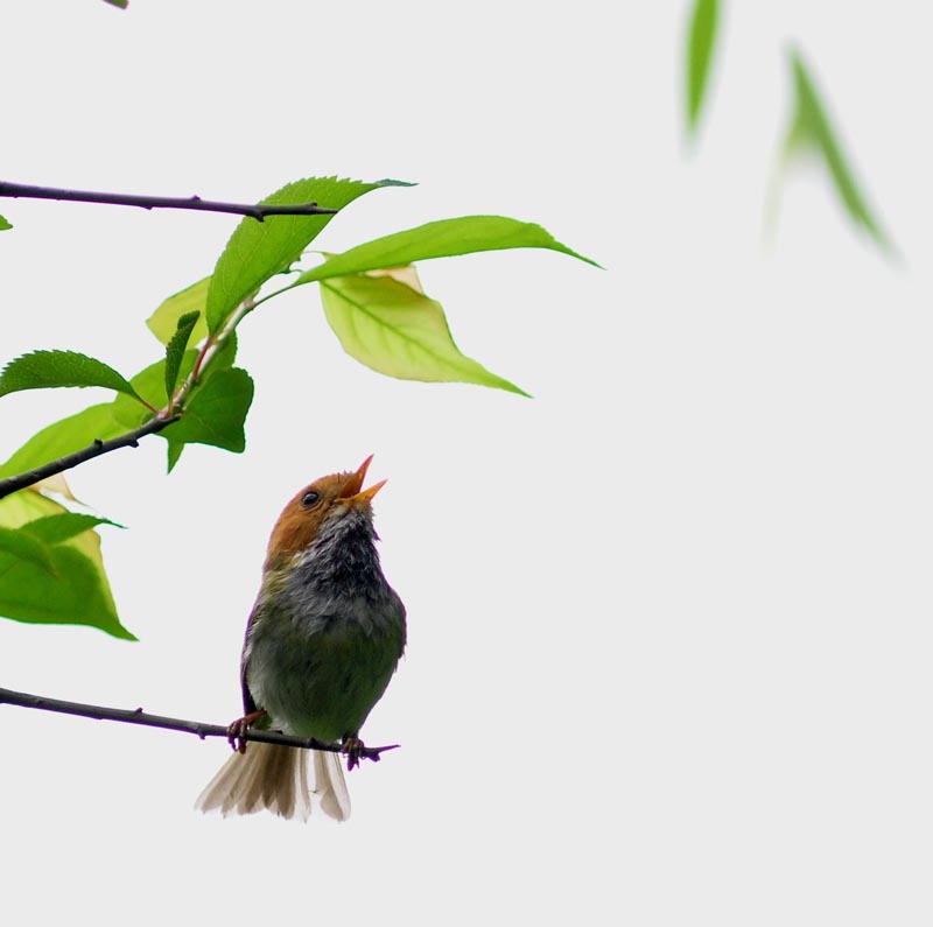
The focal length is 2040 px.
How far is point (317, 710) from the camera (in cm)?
51.1
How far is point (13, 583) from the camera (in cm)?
32.4
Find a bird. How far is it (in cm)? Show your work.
Location: (314, 651)
Opposite edges: (275, 812), (370, 455)
Size in the image = sqrt((370 - 275)**2 + (812 - 455)**2) = 369 px
True size ~ 9.5 cm
Depth = focal length * true size / size in the image = 2040 * 9.5 / 369 = 52.5 cm
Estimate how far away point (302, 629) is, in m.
0.513
